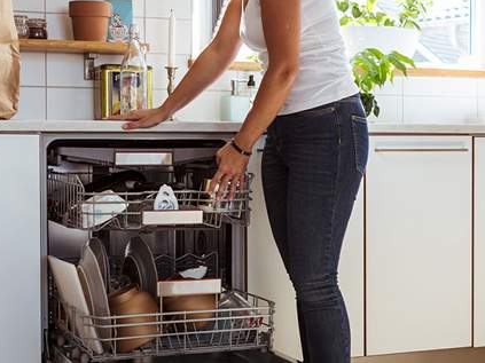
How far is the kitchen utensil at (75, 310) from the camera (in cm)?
224.7
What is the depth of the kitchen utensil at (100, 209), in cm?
225.6
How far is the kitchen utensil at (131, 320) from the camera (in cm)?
234.6
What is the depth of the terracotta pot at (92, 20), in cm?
297.1
